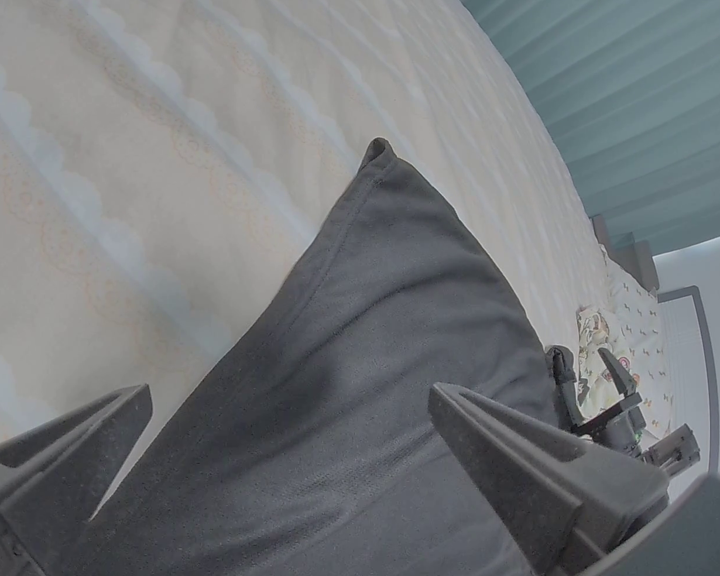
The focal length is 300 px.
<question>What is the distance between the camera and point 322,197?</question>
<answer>Its depth is about 178 millimeters.</answer>
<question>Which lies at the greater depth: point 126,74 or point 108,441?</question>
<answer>The more distant is point 126,74.</answer>
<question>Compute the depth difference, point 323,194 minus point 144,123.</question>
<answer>Estimated 71 millimeters.</answer>
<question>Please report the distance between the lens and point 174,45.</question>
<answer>Depth: 119 millimeters.</answer>
